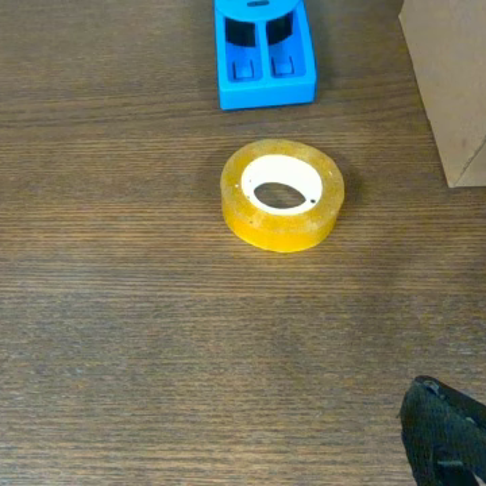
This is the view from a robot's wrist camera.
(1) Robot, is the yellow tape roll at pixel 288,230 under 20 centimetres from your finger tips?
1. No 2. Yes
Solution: 2. Yes
